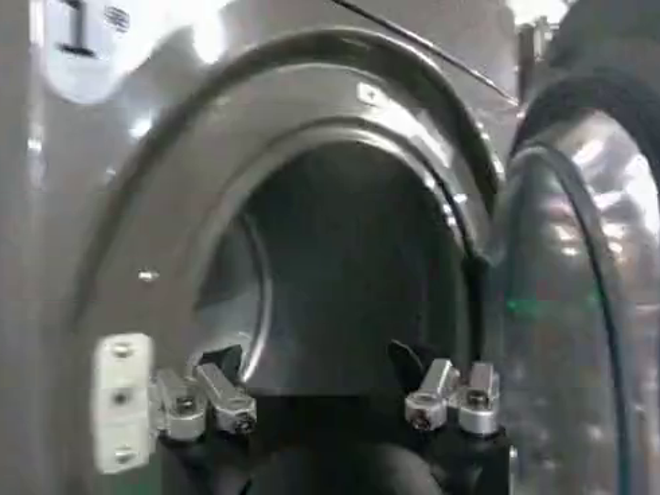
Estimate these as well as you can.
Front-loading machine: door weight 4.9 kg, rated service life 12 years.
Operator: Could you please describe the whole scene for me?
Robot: The camera faces a grey front-loading machine, much like a washer or dryer, with a round opening and its door swung open to the right. The inside of the opening is dark and looks empty. A black gripper with silver-coloured metal linkages reaches in from the bottom of the view.
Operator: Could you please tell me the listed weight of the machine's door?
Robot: 4.9 kg
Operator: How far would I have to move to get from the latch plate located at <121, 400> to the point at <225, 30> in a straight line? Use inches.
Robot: 10.0 inches
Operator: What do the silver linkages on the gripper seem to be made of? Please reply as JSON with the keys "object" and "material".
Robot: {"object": "gripper linkages", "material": "metal"}
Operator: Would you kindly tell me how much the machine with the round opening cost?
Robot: I'm sorry, but its price can't be told from the photo.
